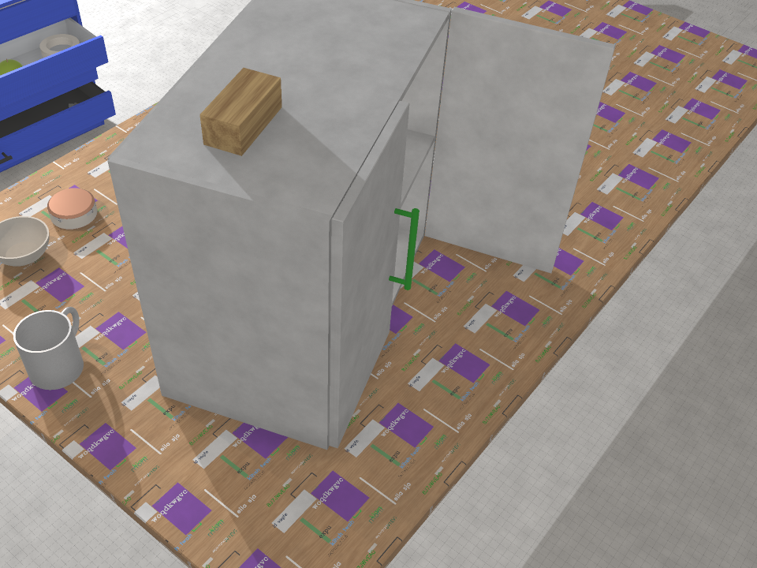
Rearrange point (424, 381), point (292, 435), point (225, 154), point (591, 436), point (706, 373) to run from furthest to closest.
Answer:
point (706, 373), point (591, 436), point (424, 381), point (292, 435), point (225, 154)

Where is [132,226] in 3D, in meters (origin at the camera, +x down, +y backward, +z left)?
(-0.073, -1.085, 0.310)

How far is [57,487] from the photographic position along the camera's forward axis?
1929 mm

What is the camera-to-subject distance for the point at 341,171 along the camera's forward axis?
1023mm

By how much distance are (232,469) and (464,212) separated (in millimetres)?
616

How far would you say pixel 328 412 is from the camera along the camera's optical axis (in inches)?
48.77

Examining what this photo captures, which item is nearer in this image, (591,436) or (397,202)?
(397,202)

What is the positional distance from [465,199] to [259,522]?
0.664 meters

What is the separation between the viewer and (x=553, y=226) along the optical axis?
59.11 inches

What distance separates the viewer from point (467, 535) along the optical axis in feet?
6.223

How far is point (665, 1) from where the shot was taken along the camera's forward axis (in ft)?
11.706

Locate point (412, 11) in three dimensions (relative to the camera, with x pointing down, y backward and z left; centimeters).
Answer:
(-40.5, -128.4, -5.0)

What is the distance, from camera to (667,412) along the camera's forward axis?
7.044 feet

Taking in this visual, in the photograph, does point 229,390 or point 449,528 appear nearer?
point 229,390

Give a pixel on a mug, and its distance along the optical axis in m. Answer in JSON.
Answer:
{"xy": [45, 336], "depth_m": 1.380}

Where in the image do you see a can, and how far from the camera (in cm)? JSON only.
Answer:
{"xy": [72, 208], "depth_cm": 158.9}

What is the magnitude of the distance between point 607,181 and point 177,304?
984 mm

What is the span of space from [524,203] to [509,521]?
0.799m

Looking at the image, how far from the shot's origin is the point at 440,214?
1.578m
